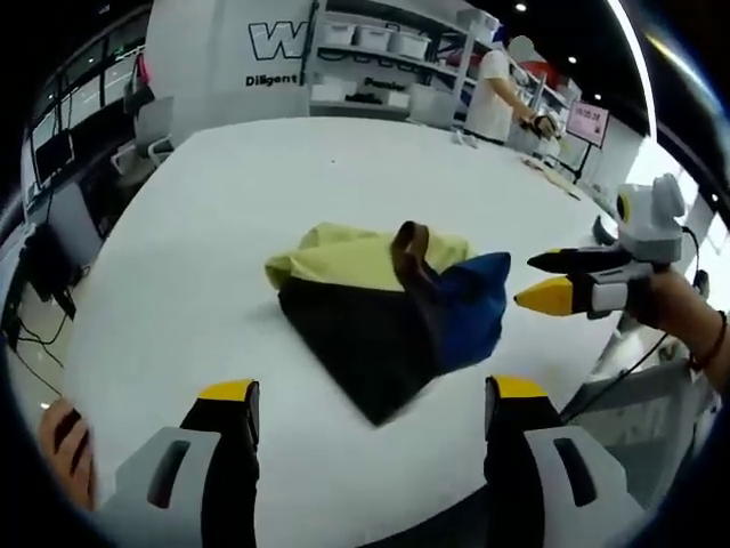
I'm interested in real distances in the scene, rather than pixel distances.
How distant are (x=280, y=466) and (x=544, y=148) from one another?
13.258 feet

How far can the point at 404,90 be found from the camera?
7.618 ft

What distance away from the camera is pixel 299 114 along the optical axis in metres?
0.94

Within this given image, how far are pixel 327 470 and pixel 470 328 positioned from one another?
0.579ft

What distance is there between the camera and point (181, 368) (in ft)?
0.51

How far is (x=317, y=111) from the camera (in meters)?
2.01

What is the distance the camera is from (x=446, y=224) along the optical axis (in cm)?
38.2

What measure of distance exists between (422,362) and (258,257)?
213 mm

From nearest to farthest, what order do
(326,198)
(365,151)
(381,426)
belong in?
1. (381,426)
2. (326,198)
3. (365,151)

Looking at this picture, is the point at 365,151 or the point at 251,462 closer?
the point at 251,462

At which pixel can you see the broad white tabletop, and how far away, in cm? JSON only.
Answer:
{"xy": [342, 184], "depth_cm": 42.1}

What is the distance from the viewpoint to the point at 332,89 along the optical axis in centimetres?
162.7

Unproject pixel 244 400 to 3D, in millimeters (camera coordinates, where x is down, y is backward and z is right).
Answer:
(50, -78, -50)

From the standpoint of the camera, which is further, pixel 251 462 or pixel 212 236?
pixel 212 236

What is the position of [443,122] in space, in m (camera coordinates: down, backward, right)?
(-1.484, -1.972, 0.714)

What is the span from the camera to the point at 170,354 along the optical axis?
161mm

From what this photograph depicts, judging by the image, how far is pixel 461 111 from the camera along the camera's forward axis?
2503 millimetres

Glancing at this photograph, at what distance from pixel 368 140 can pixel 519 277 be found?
1.924 ft
